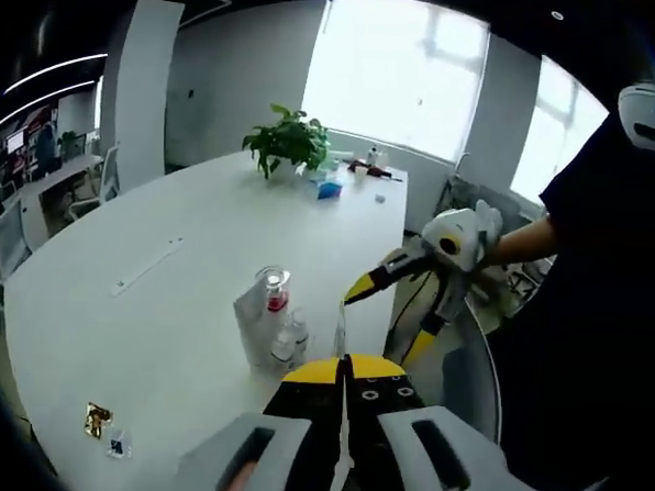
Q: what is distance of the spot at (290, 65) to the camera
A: 205cm
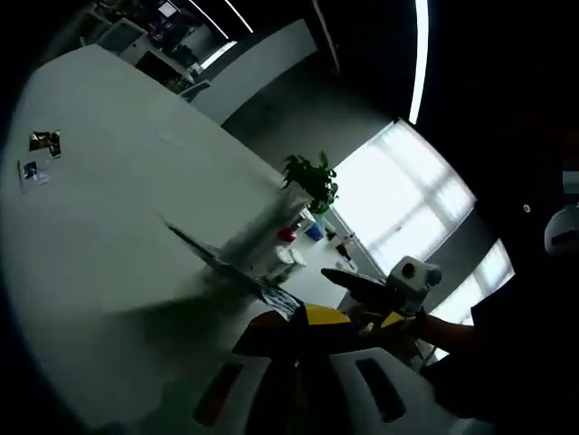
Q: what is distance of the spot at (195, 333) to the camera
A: 17cm
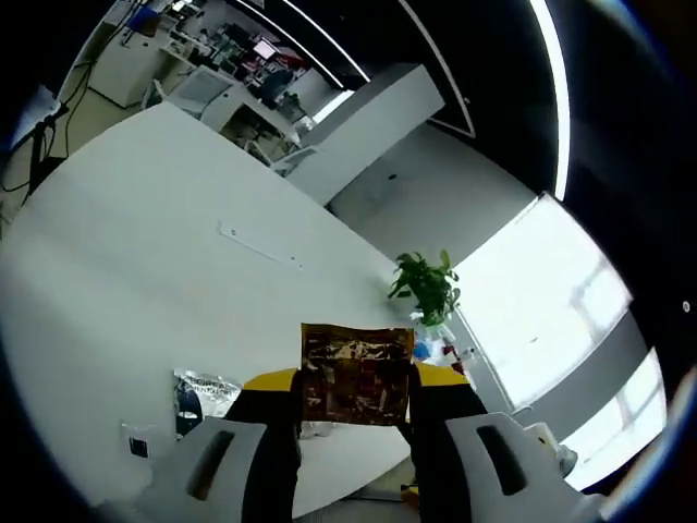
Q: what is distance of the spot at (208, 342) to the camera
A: 28cm
